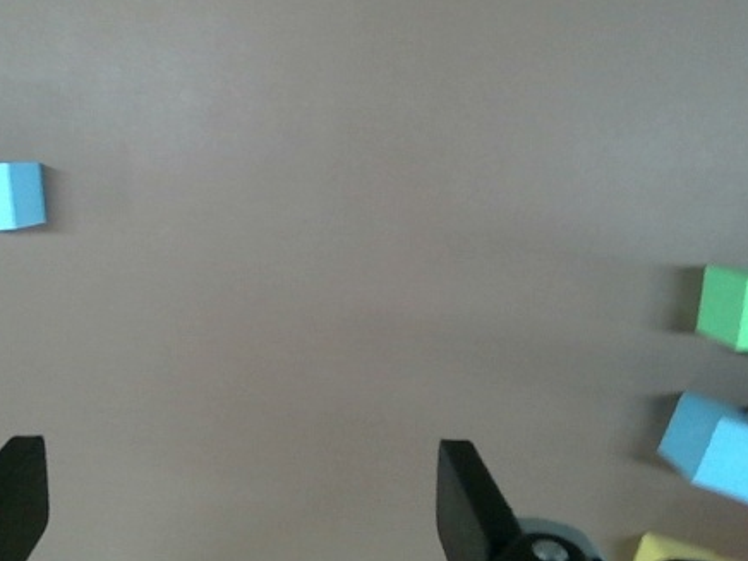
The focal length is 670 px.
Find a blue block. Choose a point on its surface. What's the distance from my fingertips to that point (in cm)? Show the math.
Where the fingertips would meet: at (241, 478), depth ≈ 16.4 cm
Blue block: at (729, 455), depth ≈ 53.9 cm
Forward = object depth - fingertip depth = 53.9 - 16.4 = 37.5 cm
Right of the fingertips ≈ 37.6 cm
Down from the fingertips ≈ 12.5 cm
Straight-line distance = √(forward² + right² + down²) = √(37.5² + 37.6² + 12.5²) = 54.6 cm
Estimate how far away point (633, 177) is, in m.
0.587
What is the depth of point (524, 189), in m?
0.597
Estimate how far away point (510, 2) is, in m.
0.581
